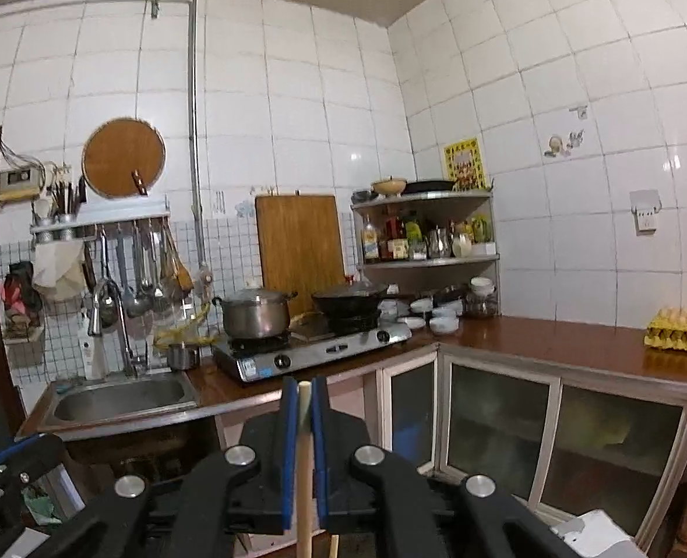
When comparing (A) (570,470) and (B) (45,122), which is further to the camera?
(B) (45,122)

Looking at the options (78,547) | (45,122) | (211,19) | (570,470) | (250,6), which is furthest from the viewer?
(250,6)

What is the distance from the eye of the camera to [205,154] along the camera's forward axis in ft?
4.804

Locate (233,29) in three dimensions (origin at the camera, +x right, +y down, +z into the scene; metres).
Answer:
(-0.540, -1.342, 1.514)

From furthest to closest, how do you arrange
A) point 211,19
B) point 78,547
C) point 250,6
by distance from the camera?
1. point 250,6
2. point 211,19
3. point 78,547

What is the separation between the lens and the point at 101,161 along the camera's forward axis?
1.184 m

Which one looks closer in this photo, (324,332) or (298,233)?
(324,332)

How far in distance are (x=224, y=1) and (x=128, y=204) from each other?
1293 mm

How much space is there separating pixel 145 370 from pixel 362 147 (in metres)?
1.607

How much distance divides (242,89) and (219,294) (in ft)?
3.336

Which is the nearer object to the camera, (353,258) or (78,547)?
(78,547)

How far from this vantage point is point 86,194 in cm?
116.4

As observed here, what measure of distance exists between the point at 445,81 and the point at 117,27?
1.827m

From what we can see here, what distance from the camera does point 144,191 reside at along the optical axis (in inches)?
51.19

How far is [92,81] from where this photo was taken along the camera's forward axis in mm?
1141

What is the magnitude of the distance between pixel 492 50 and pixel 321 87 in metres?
0.989

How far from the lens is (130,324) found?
4.080ft

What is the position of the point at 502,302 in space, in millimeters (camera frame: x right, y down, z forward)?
(853, 118, 1785)

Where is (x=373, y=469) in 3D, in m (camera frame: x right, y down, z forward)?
(0.007, 0.041, 0.070)

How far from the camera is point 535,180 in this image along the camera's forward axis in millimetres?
1532

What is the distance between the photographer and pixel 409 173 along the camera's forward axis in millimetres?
2168

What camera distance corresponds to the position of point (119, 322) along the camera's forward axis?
1.242 meters

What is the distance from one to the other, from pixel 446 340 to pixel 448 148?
1.148 meters
